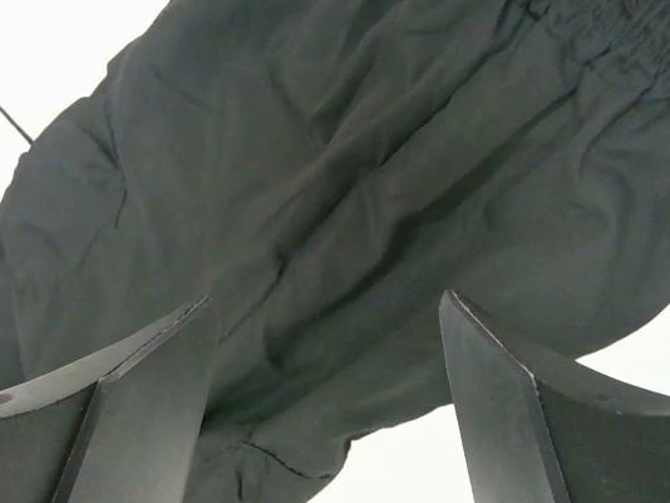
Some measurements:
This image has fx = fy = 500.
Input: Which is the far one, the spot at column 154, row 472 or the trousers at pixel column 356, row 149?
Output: The trousers at pixel column 356, row 149
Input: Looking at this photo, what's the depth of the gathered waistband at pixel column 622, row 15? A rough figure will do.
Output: ~21 cm
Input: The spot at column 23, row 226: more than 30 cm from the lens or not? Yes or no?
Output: Yes
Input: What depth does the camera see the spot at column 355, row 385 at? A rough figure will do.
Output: ~27 cm
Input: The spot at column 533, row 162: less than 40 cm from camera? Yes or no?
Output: Yes
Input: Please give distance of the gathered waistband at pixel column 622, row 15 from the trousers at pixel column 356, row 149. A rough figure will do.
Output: ~14 cm
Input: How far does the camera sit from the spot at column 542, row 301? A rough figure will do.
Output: ~22 cm
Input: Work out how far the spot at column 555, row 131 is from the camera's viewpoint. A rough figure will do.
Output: ~23 cm
